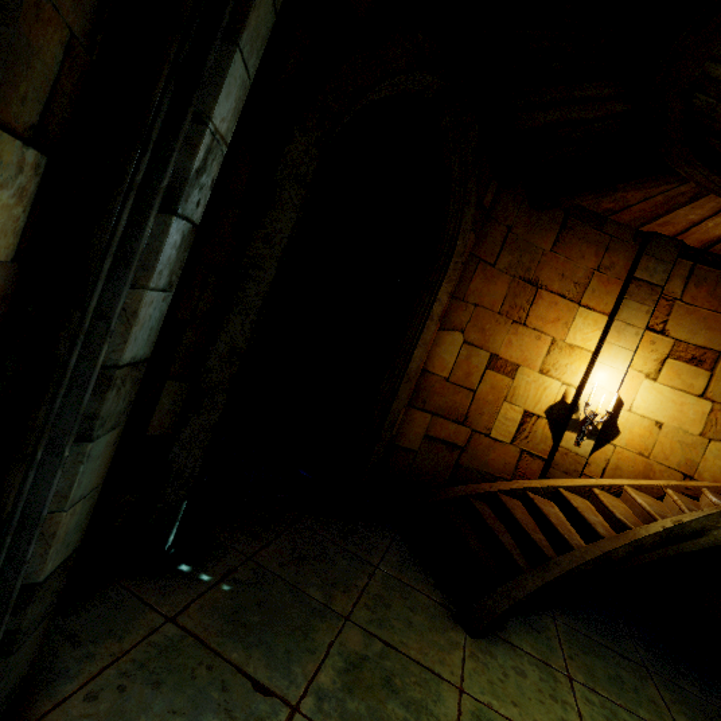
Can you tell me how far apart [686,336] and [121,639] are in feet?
26.4

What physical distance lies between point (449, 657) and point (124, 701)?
2.80m

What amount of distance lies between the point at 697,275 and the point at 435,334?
168 inches

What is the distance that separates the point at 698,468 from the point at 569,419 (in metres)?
1.91

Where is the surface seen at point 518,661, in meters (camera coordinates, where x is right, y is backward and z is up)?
(1.62, -4.46, -3.07)

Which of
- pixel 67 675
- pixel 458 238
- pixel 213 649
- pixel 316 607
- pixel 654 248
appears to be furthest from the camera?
pixel 654 248

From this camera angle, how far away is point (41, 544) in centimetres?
200

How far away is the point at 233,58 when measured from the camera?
1828 mm

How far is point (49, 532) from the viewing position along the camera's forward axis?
2004 millimetres

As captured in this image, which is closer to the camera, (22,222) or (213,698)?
(22,222)

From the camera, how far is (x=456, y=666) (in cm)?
403

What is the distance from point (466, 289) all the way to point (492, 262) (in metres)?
0.62

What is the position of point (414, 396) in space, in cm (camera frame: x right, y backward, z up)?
(85, -671, -54)

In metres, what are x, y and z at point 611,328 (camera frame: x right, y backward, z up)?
(4.04, -6.85, 0.52)

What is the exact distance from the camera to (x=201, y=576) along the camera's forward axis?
12.7 ft

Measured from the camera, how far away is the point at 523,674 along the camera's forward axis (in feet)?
14.1

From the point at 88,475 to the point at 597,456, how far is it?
285 inches

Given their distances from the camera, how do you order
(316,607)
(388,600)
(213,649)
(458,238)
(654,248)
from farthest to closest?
1. (654,248)
2. (458,238)
3. (388,600)
4. (316,607)
5. (213,649)

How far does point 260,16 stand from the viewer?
1928 mm

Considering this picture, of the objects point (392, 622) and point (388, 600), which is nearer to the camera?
point (392, 622)

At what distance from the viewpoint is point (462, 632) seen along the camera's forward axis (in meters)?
4.55

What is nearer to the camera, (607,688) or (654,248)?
(607,688)

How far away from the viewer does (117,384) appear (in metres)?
2.00
